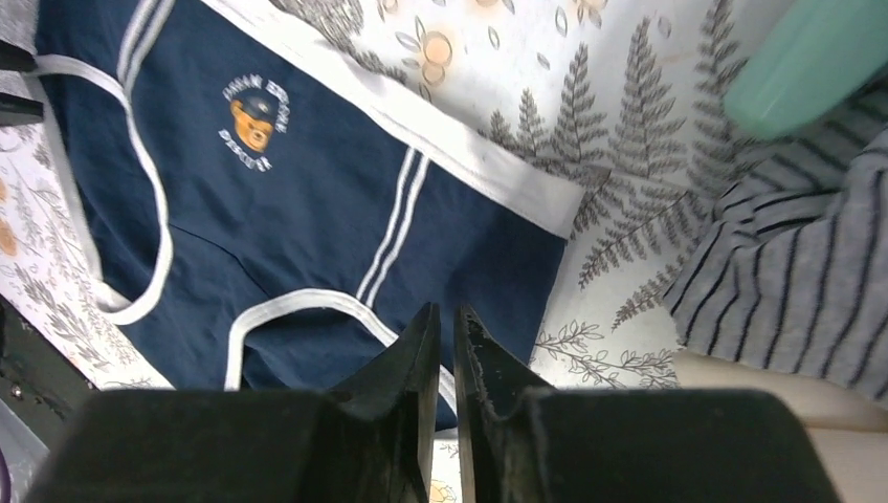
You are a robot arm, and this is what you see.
how far in front of the tool tip is the underwear at x=294, y=206, along the approach
(1) 1.6 inches
(2) 2.3 inches
(3) 0.7 inches
(4) 1.1 inches
Answer:
2
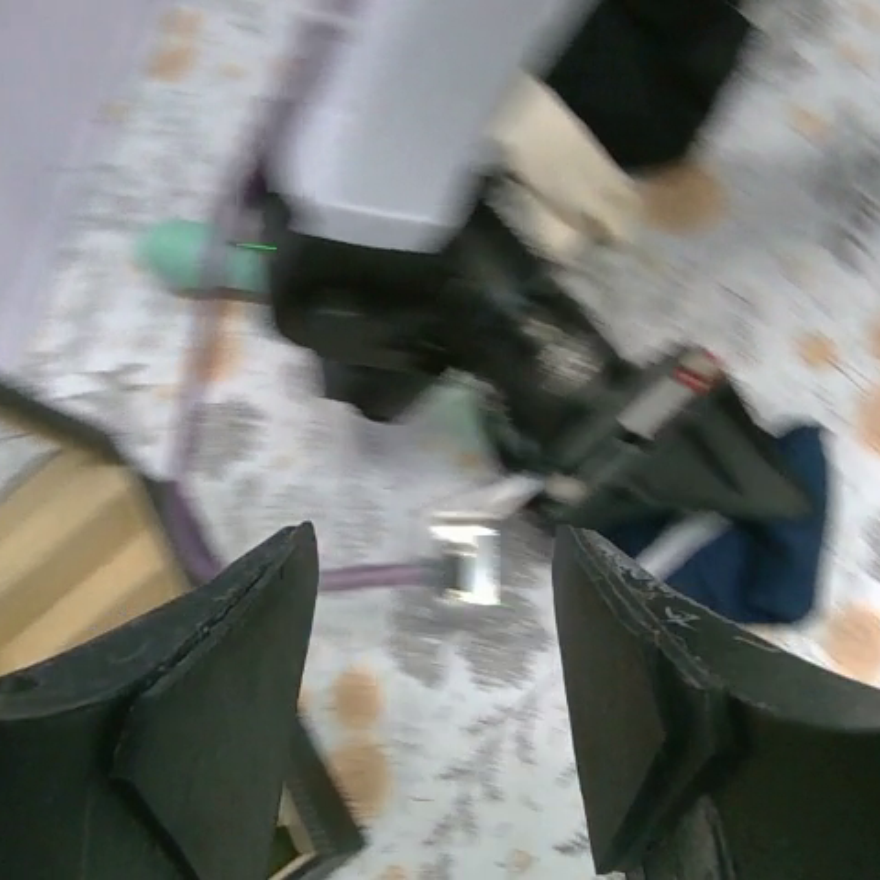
how far in front of the tool tip is the navy cloth at x=750, y=576, along the approach
(1) 4.2 inches
(2) 7.2 inches
(3) 2.5 inches
(4) 12.2 inches
Answer:
1
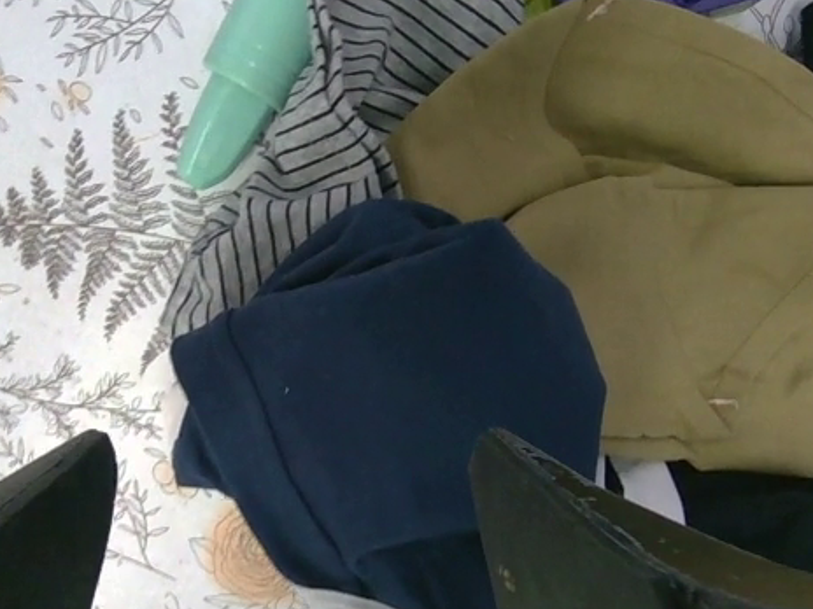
how far in front of the tool tip is the tan garment at x=801, y=291, along the approach
(1) 7.2 inches
(2) 0.7 inches
(3) 1.6 inches
(4) 3.4 inches
Answer:
4
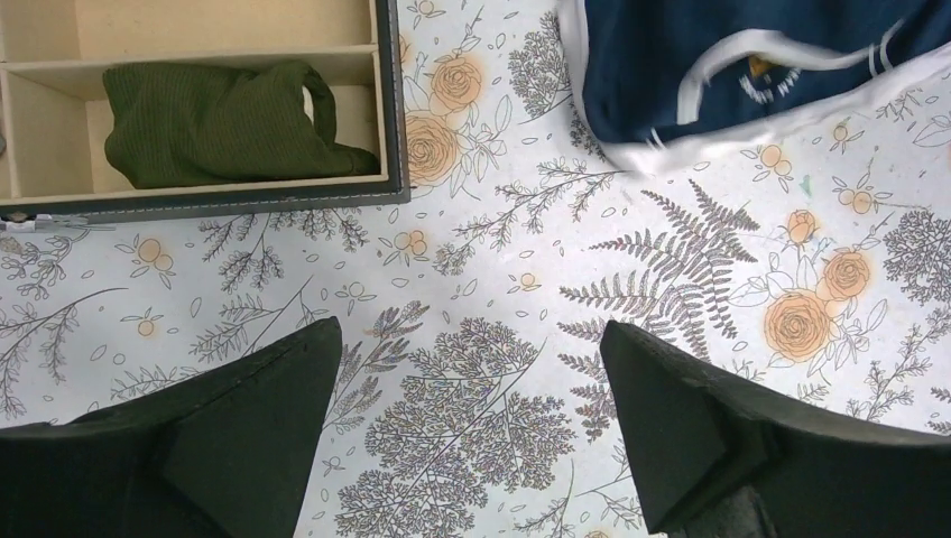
how far in front of the tool tip is the green cloth at x=212, y=128, along the approach
(1) 16.7 inches
(2) 3.8 inches
(3) 7.9 inches
Answer:
2
